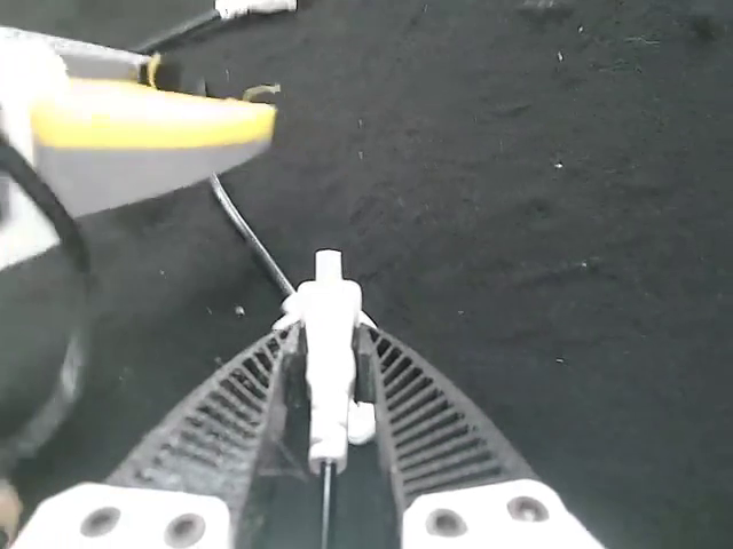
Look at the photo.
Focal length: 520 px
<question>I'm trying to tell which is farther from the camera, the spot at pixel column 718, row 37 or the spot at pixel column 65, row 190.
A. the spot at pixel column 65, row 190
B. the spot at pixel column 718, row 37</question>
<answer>B</answer>
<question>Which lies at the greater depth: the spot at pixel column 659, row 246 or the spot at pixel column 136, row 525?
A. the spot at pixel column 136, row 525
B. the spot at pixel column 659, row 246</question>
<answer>B</answer>
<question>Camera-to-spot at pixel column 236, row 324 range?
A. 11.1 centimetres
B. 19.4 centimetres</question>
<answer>B</answer>
